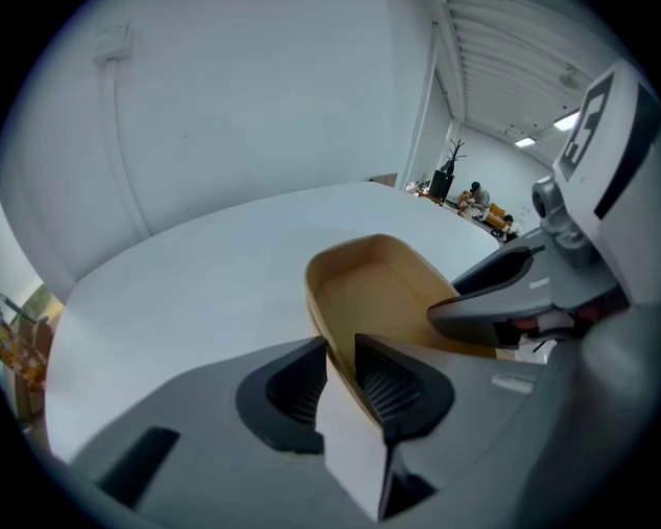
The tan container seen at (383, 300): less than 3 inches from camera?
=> no
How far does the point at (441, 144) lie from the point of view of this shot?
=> 99.0 inches
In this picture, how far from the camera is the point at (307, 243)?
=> 11.3 inches
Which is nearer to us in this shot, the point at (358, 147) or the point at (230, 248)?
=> the point at (230, 248)
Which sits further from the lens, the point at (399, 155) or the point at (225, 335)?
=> the point at (399, 155)
